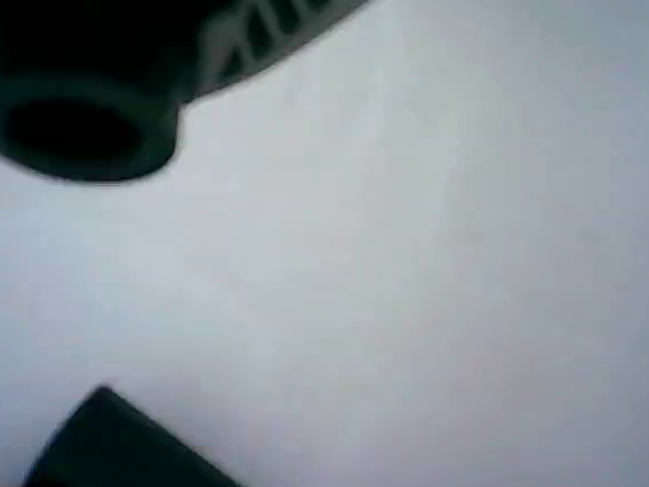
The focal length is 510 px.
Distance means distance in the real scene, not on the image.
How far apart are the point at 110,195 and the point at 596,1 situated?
0.635ft

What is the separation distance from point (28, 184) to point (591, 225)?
0.22 metres

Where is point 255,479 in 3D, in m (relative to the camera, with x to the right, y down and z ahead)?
(-0.032, 0.109, 0.236)

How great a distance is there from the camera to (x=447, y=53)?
18.6 centimetres

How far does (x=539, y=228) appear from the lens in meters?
0.20

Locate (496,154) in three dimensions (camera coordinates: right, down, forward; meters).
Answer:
(0.066, -0.034, 0.195)

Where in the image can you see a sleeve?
[76,133]

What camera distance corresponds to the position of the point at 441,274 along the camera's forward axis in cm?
20.8

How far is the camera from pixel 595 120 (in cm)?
19.1

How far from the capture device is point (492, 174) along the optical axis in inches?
7.75

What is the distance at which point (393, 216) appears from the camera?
20.2cm

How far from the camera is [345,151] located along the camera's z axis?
0.643 feet

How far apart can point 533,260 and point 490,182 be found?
3.7 centimetres

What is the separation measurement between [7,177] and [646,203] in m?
0.25

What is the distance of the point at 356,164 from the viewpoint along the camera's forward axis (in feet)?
0.65
